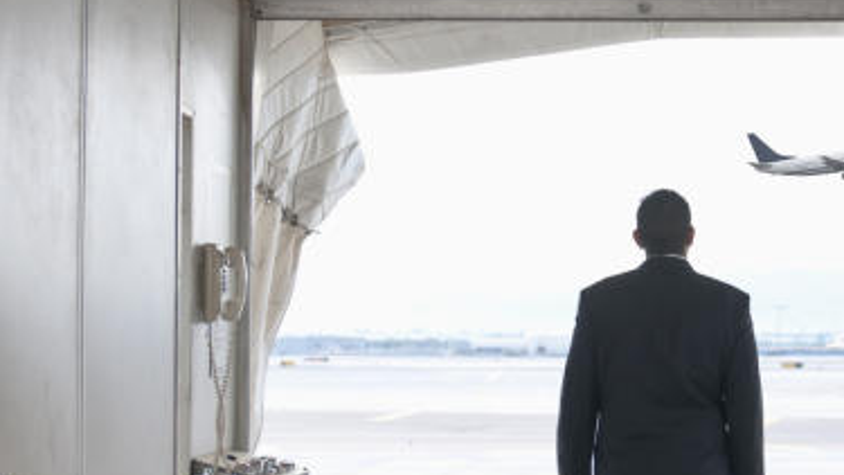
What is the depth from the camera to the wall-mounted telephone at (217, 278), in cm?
452.0
